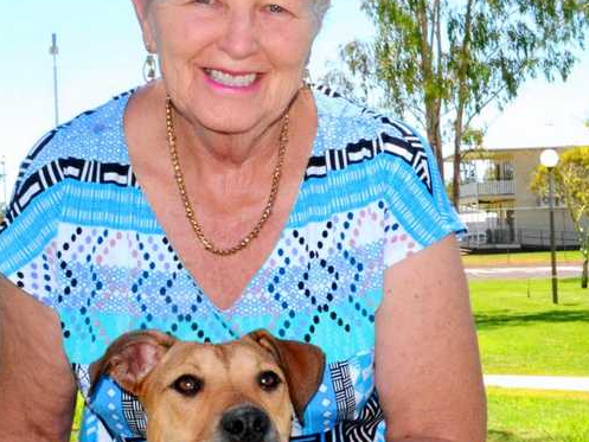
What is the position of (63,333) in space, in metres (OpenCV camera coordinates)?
(-0.49, 0.24, 2.55)

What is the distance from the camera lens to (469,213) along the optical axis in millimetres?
68225

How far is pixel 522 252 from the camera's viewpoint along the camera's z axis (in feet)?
209

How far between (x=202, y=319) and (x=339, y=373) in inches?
12.6

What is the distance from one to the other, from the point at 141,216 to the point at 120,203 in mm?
56

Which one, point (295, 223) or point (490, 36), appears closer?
point (295, 223)

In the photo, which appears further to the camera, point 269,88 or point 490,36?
point 490,36

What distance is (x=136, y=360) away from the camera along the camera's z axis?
2.46 m

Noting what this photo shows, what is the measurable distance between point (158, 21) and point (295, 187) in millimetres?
451

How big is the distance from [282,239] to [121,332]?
1.30ft

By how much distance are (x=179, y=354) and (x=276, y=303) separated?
0.23 meters

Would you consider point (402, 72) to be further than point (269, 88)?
Yes

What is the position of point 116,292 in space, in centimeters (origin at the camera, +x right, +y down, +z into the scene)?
(-38, 15, 253)

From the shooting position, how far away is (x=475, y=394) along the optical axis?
7.76 ft

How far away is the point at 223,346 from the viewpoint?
7.98 ft

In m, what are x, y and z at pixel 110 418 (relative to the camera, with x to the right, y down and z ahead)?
(-0.39, 0.43, 2.54)

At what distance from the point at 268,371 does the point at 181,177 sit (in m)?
0.49

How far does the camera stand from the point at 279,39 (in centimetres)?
246

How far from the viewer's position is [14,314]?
101 inches

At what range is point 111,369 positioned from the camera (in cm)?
243

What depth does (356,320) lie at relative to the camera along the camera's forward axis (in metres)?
2.45
